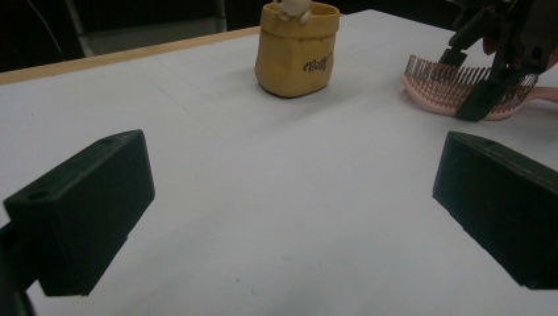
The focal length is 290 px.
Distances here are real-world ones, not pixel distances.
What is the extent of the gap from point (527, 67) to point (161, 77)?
1.128 ft

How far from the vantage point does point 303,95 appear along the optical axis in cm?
30.2

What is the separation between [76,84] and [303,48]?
9.54 inches

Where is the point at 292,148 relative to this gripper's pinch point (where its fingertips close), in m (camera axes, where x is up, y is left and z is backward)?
(0.004, -0.006, -0.124)

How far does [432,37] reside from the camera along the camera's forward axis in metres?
0.49

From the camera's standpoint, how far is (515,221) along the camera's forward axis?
62 millimetres

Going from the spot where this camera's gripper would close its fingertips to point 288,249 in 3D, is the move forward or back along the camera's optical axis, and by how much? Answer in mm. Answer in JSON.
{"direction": "forward", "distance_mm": 51}

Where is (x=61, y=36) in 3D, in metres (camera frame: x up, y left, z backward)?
(0.570, 1.017, -1.321)

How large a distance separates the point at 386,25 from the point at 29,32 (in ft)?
4.99

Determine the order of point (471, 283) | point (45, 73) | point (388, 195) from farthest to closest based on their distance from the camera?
point (45, 73) > point (388, 195) > point (471, 283)

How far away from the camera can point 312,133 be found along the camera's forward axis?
0.25 m

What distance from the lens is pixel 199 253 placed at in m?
0.15

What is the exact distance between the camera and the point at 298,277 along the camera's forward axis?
146mm

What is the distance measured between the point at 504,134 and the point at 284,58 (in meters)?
0.21

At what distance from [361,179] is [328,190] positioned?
28mm

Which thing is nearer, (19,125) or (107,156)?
(107,156)

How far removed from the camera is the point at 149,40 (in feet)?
5.17

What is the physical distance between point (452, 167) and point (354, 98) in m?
0.24

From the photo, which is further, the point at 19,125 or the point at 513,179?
the point at 19,125

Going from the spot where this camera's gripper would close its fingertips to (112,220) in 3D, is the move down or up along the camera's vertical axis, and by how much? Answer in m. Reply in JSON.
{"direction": "down", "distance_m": 0.020}

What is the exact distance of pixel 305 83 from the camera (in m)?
0.29

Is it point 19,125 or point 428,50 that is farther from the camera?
point 428,50

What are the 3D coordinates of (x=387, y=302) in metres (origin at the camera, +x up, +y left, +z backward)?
(-0.070, -0.053, -0.138)

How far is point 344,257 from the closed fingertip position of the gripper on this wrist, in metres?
0.08

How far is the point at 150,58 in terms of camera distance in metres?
0.37

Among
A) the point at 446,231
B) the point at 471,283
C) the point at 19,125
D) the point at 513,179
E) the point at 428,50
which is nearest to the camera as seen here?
the point at 513,179

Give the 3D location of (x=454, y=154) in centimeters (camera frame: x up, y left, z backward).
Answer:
(0.1, -4.8, -7.7)
